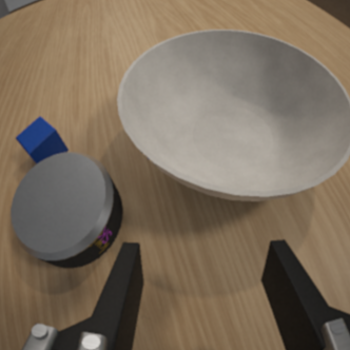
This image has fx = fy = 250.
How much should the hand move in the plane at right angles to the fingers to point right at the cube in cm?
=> left by 13.0 cm, then up by 3.3 cm
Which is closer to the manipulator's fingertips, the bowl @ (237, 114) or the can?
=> the can
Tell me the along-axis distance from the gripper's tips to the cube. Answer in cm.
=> about 10.3 cm
